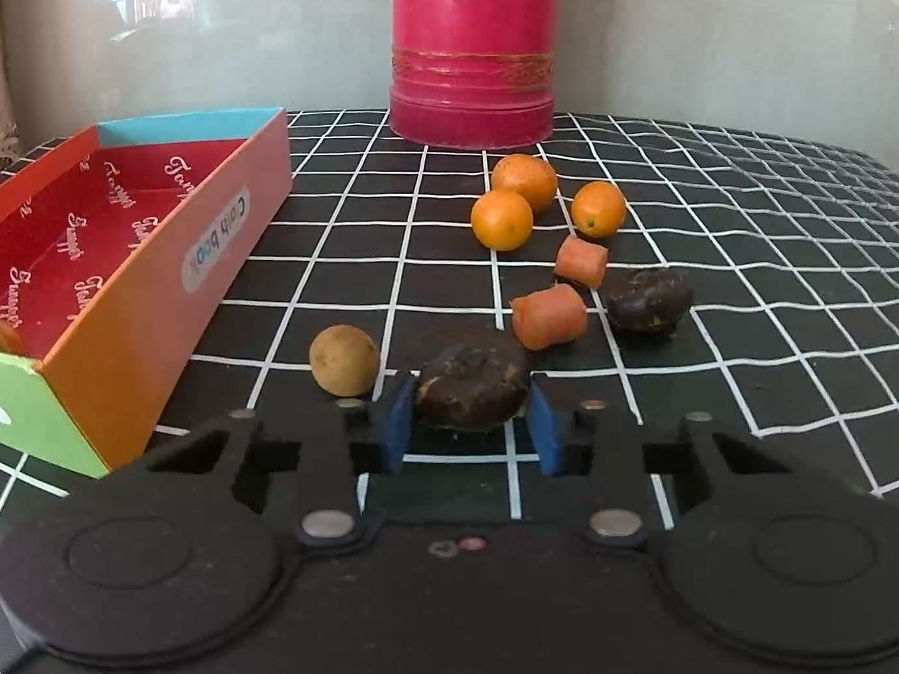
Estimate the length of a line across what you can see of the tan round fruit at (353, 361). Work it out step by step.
True size ≈ 2.4 cm
Endpoints: (309, 361), (379, 361)
Apparent size = 379 − 309 = 70 px
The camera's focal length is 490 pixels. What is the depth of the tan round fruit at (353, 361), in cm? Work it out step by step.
Distance from the camera = focal length × true size / apparent size = 490 × 2.4 / 70 = 16.8 cm
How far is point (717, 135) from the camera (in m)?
0.471
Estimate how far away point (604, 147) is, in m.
0.401
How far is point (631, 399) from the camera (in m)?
0.168
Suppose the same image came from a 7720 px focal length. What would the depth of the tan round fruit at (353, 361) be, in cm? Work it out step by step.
Distance from the camera = focal length × true size / apparent size = 7720 × 2.4 / 70 = 264.7 cm
